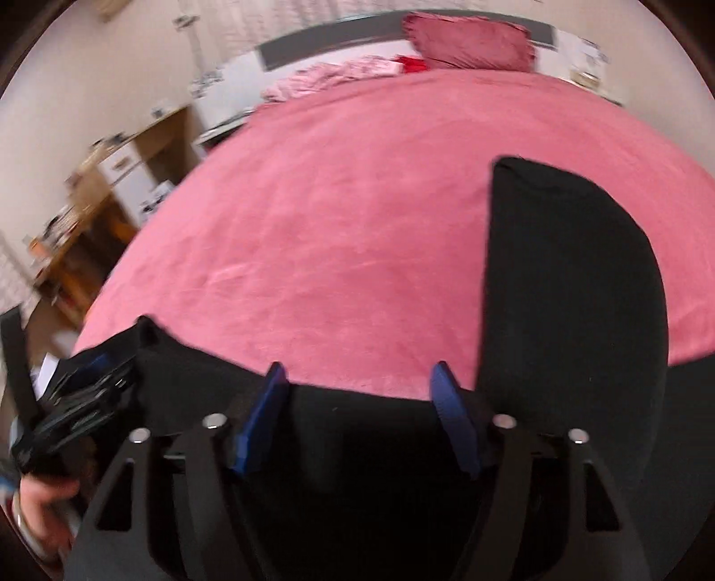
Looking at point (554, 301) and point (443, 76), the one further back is point (443, 76).
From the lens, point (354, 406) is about 0.113 m away.
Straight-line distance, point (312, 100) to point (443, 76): 0.481 m.
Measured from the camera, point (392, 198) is 0.221 m away.
